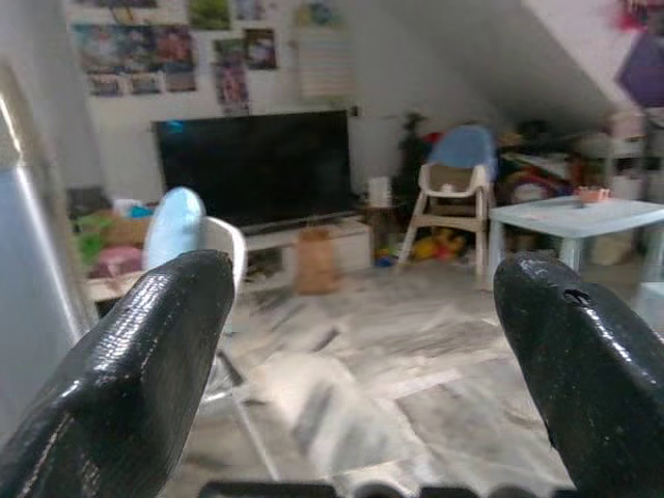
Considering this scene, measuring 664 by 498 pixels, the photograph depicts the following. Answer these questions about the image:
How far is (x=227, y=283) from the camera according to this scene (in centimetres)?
9.9

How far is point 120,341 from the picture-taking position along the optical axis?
0.200 ft

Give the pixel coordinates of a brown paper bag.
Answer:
(312, 259)

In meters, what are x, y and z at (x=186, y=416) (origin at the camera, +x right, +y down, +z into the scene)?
(-0.026, 0.030, 0.074)

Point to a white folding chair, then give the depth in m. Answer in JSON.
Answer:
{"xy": [239, 247], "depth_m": 0.972}

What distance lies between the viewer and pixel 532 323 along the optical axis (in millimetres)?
82

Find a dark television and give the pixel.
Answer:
(254, 165)

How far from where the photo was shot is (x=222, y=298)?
9.5 cm

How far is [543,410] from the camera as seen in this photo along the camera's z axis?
0.08 meters

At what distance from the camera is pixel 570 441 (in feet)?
0.24

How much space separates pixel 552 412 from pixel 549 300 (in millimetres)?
21

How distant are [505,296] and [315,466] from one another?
132.6 cm

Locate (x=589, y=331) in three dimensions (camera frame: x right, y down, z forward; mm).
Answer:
(41, 14, 69)

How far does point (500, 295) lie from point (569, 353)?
0.079ft

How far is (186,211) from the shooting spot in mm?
1108

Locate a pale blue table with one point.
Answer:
[575, 223]

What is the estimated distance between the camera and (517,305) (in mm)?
86
